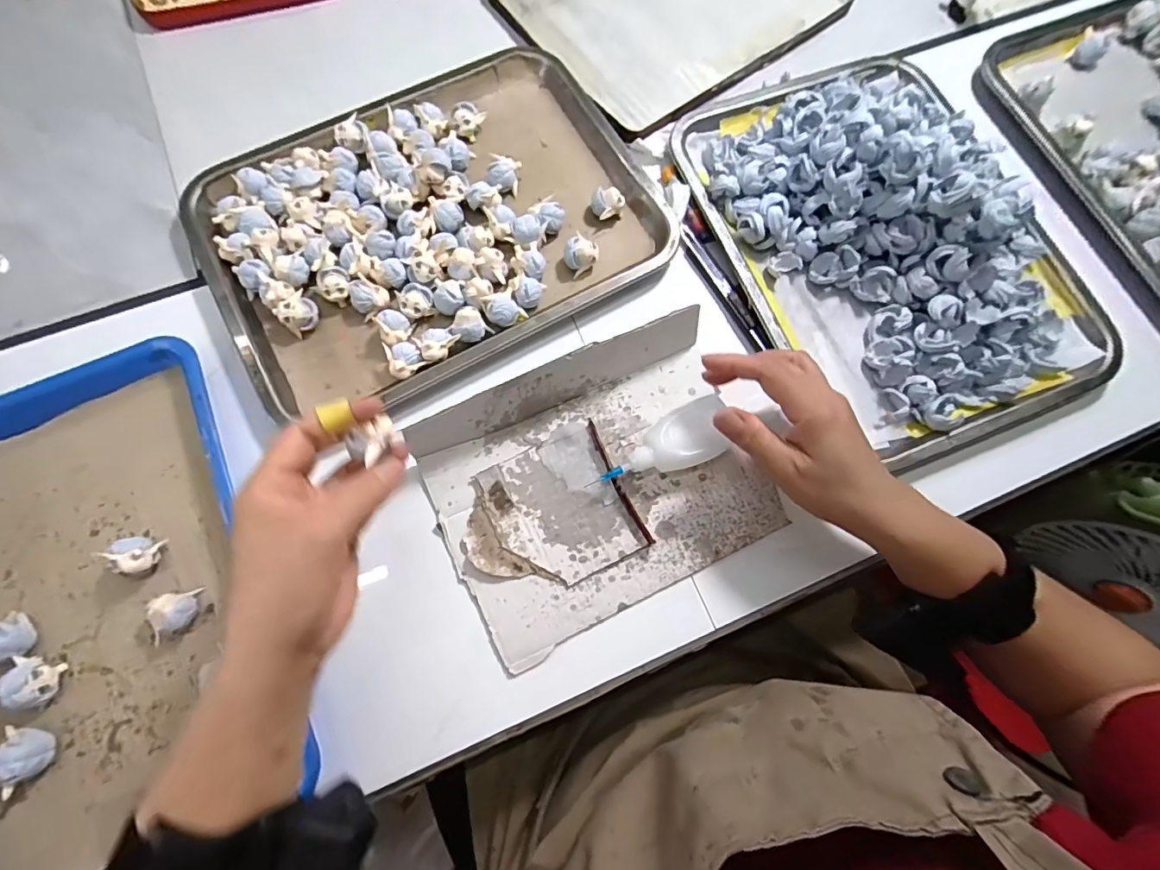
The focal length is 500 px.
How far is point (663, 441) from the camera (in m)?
0.344
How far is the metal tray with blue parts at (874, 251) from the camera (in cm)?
39.2
